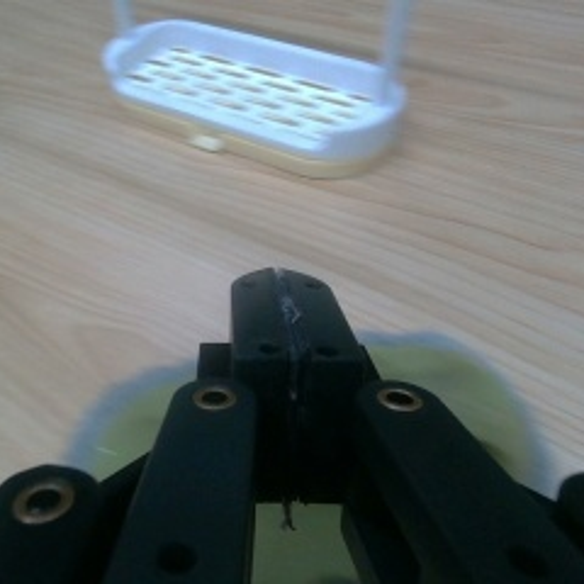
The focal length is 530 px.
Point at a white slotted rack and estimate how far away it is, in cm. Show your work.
Pixel: (256, 93)
Edges: (113, 88), (405, 88)
Apparent size = 405 - 113 = 292 px
Physical size ≈ 15.3 cm
Distance from the camera = focal length * physical size / apparent size = 530 * 15.3 / 292 = 27.8 cm
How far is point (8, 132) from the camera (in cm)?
30.5
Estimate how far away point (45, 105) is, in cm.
31.8
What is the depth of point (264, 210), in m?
0.243
